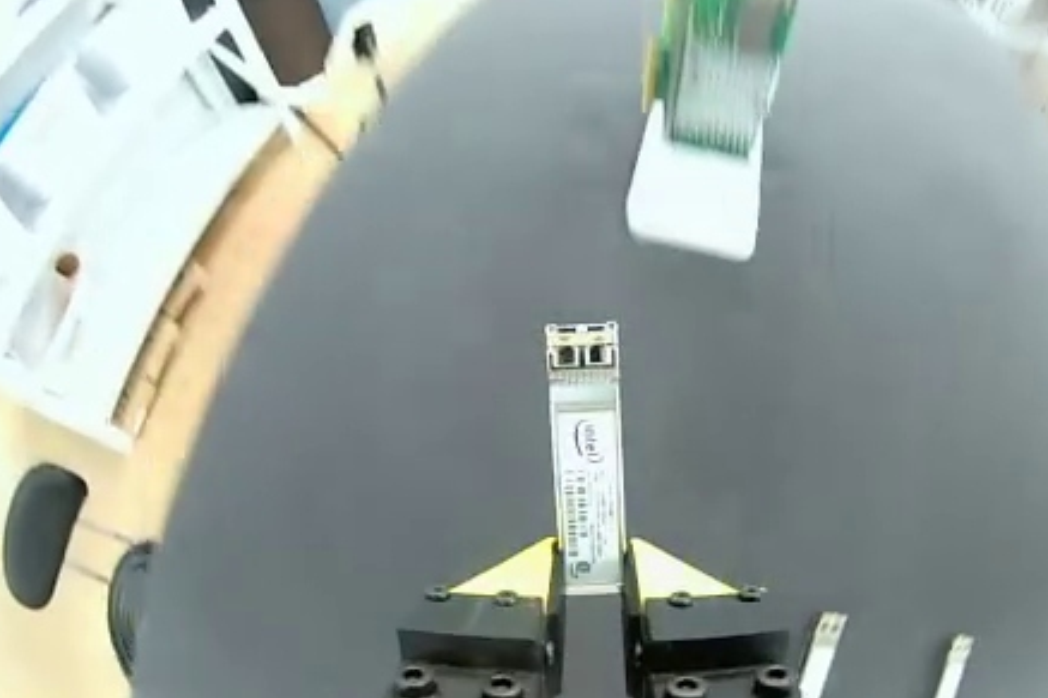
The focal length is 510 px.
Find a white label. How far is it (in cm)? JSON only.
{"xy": [586, 432], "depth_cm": 11.0}
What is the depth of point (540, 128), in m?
0.34
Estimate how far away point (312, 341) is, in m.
0.27
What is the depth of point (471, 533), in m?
0.23
